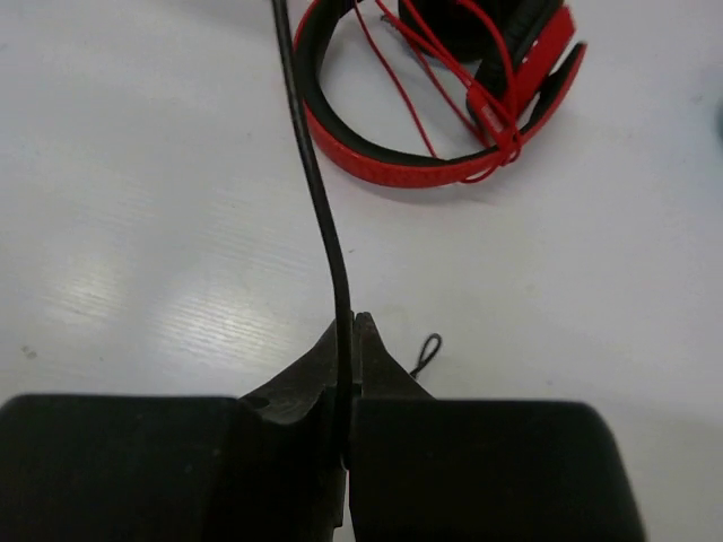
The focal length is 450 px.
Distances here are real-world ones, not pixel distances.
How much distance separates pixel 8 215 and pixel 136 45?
143 mm

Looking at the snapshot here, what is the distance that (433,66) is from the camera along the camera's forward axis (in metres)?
0.341

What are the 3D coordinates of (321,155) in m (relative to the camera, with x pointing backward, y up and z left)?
(-0.305, 0.077, 0.034)

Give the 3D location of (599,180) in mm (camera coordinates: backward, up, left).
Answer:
(-331, 66, -172)

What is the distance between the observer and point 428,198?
30.7cm

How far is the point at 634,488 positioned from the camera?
0.883ft

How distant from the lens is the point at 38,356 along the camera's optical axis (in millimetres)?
246

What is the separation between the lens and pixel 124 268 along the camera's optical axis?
26.6cm

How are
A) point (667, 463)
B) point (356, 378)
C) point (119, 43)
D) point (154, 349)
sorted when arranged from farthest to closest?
point (119, 43) → point (667, 463) → point (154, 349) → point (356, 378)

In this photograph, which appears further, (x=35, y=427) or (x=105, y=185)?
(x=105, y=185)

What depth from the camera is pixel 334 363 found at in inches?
3.90

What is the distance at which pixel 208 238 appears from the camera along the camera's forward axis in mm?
278

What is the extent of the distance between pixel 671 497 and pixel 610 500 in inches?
12.62

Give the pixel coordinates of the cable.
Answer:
(322, 203)

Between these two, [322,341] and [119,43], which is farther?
[119,43]

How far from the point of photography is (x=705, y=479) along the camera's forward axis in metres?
0.277

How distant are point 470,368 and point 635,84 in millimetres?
281

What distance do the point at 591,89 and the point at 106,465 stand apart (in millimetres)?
412
